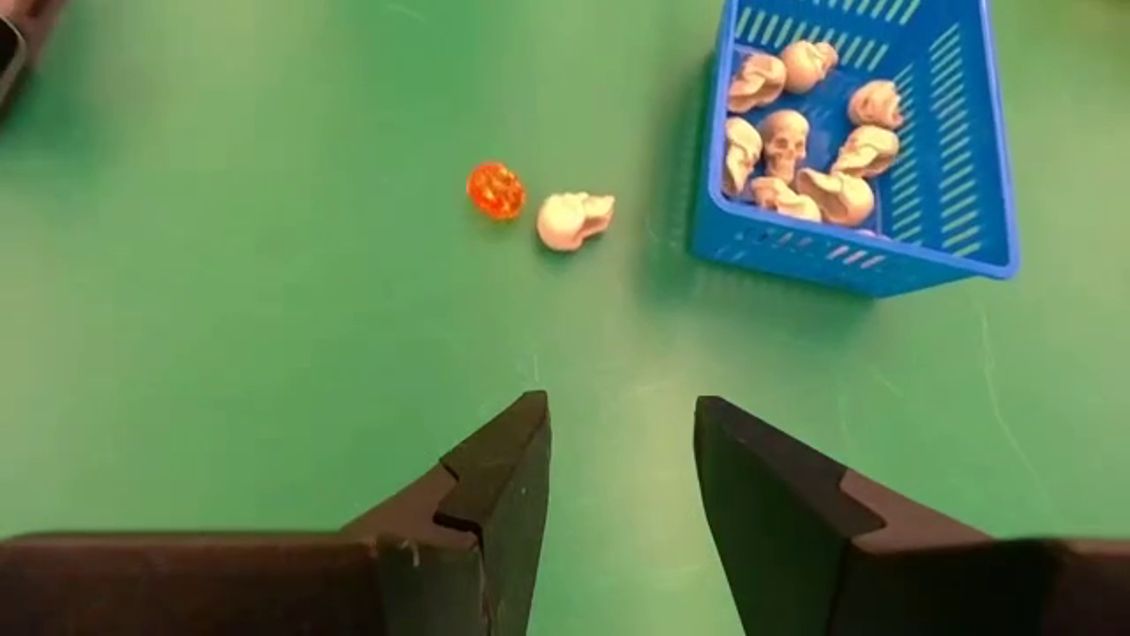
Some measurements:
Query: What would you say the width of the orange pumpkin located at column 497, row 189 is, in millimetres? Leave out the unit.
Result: 24
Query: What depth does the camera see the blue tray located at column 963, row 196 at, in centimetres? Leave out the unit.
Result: 22.4
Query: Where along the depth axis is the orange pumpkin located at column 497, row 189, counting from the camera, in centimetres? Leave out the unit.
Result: 23.2
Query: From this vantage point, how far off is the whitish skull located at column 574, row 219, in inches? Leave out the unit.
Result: 8.9
